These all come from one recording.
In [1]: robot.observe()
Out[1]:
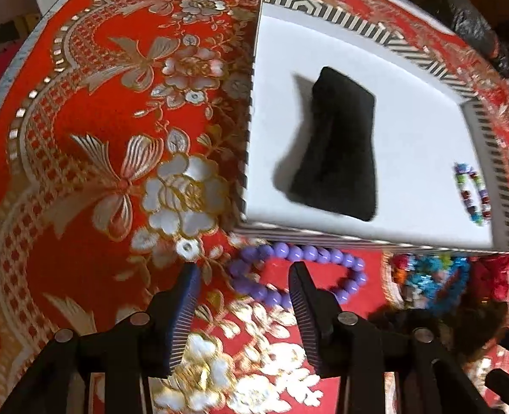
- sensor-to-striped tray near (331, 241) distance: 14 centimeters
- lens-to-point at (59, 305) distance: 11 centimeters
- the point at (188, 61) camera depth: 18 centimeters
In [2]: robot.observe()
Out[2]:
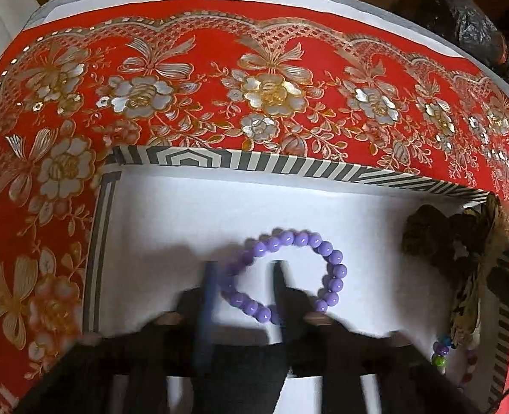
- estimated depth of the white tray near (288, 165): 15 centimeters
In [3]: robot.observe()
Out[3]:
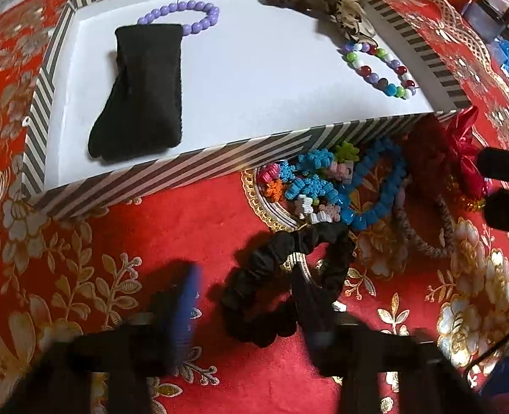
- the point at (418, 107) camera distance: 19 centimeters
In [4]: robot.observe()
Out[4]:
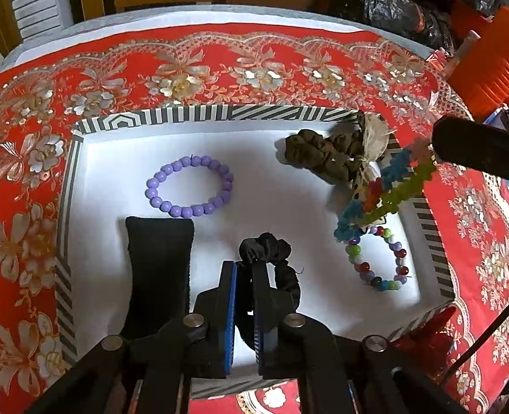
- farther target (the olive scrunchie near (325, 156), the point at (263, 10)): the point at (263, 10)
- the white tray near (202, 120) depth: 24 centimeters
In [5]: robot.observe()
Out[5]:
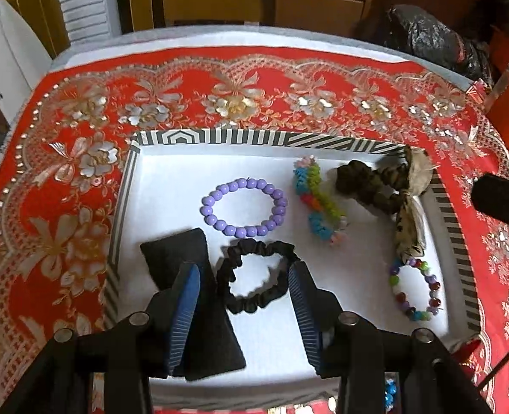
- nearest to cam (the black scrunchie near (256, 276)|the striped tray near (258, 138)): the black scrunchie
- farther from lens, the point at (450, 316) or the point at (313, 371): the point at (450, 316)
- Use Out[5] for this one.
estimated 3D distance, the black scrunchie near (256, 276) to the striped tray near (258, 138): 13 centimeters
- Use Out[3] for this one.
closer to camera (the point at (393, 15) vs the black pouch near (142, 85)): the black pouch near (142, 85)
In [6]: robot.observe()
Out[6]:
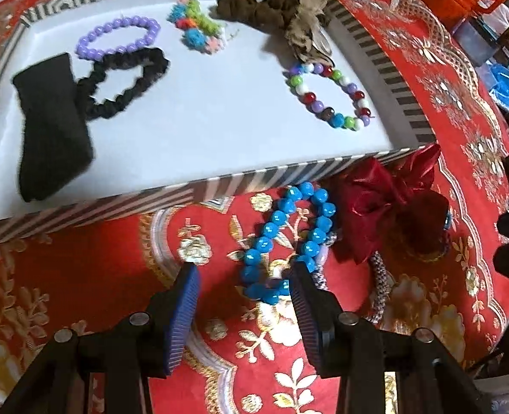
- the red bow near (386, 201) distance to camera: 15 centimeters
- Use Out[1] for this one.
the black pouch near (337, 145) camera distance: 15 centimeters
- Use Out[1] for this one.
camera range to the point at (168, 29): 18 centimeters
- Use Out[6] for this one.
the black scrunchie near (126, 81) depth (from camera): 16 centimeters
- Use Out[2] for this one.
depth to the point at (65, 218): 14 centimeters
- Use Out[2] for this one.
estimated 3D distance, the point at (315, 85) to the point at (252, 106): 7 centimeters
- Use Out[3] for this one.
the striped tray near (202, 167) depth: 12 centimeters
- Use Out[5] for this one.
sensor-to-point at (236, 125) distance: 29 centimeters
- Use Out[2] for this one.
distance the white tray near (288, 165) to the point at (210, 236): 6 centimeters
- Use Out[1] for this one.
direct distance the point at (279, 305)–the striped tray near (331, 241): 5 centimeters
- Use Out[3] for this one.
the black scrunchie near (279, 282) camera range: 13 centimeters
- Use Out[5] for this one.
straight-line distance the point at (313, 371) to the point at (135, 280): 16 centimeters
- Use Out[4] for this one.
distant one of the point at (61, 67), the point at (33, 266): the point at (61, 67)
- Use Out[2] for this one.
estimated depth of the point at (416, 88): 25 centimeters
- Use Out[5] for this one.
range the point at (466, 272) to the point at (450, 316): 5 centimeters
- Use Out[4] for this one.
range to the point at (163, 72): 29 centimeters
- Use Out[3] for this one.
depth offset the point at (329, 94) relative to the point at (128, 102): 5 centimeters
